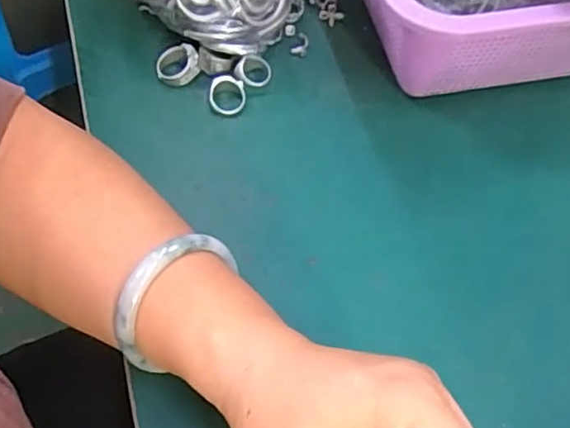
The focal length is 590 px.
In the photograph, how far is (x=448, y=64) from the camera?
36.2 centimetres

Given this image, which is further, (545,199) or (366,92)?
(366,92)

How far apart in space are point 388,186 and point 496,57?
3.61 inches

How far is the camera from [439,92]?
0.399 meters

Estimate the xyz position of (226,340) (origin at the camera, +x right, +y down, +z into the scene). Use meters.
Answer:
(-0.023, 0.049, 0.224)

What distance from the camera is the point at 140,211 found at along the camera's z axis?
0.271 m

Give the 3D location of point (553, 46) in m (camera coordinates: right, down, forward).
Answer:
(0.153, -0.094, 0.372)

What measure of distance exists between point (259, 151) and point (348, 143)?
0.179ft

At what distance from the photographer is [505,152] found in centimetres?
38.0

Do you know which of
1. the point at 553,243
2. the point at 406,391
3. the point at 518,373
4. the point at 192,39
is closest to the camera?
the point at 406,391

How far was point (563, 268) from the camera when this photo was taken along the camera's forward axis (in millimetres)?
343

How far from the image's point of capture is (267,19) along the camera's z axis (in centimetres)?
39.7

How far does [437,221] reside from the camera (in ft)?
1.154

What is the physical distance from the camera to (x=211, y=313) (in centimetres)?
23.2

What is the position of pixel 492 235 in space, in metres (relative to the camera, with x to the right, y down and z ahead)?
(0.117, 0.014, 0.349)

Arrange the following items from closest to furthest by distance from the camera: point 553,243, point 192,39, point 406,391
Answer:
point 406,391
point 553,243
point 192,39

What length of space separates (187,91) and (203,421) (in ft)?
0.706

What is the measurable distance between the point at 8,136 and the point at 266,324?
15.9 centimetres

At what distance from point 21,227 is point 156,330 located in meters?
0.084

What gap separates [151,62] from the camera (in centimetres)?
39.9

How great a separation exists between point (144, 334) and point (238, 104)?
0.190 m

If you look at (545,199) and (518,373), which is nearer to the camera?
(518,373)
